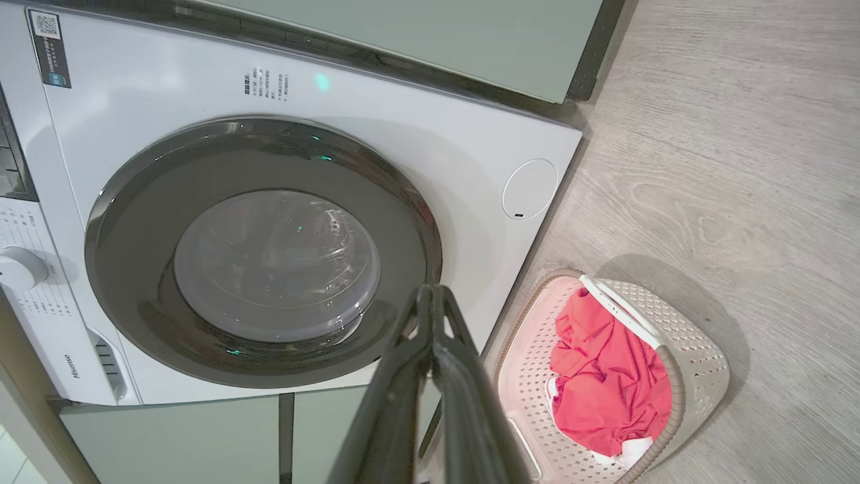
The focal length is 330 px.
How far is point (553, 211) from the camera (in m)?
0.654
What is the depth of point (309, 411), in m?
0.738
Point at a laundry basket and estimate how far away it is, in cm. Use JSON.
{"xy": [562, 462], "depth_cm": 47.1}
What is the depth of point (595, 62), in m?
0.543
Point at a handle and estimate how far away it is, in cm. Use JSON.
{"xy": [610, 300], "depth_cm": 36.3}
